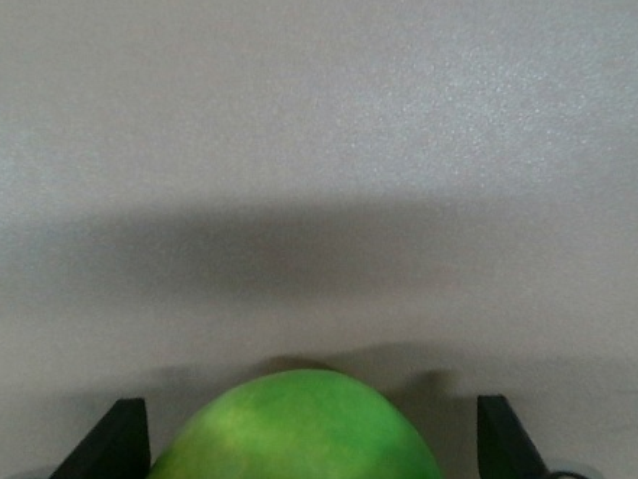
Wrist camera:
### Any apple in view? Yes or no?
Yes.

